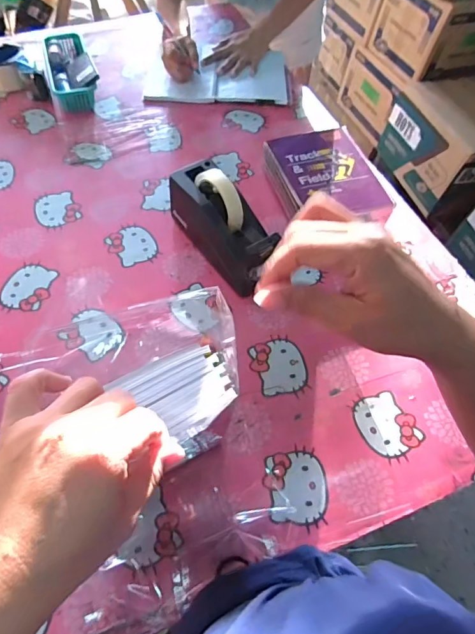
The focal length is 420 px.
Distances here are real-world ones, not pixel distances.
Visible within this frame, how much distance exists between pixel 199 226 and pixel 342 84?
1871mm

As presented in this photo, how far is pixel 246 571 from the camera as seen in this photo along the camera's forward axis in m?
0.409

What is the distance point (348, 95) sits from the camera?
2059 mm

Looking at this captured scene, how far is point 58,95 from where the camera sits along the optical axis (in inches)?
30.83

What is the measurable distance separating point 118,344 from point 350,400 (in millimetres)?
321

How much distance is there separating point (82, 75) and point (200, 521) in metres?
0.839

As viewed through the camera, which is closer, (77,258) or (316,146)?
(77,258)

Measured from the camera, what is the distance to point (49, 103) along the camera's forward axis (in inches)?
33.08

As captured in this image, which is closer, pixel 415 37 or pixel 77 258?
pixel 77 258

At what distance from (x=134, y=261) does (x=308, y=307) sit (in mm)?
459

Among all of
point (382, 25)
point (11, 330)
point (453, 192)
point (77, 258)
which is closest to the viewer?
point (11, 330)

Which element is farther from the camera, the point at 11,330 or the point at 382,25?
the point at 382,25

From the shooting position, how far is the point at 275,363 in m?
0.580

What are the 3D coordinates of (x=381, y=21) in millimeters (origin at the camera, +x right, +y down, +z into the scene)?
(585, -1216, 1759)

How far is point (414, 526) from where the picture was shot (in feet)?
4.267

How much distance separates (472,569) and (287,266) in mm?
1379

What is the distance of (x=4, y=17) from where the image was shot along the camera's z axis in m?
1.870

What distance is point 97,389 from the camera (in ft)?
0.754

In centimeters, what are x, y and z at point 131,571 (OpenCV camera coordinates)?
(-11.5, 27.1, 44.2)

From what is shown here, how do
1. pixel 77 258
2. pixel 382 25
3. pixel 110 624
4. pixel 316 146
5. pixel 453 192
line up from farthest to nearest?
1. pixel 382 25
2. pixel 453 192
3. pixel 316 146
4. pixel 77 258
5. pixel 110 624

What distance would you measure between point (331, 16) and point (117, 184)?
1.836 metres

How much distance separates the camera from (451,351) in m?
0.259

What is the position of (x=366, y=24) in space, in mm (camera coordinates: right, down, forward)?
(544, -1254, 1829)
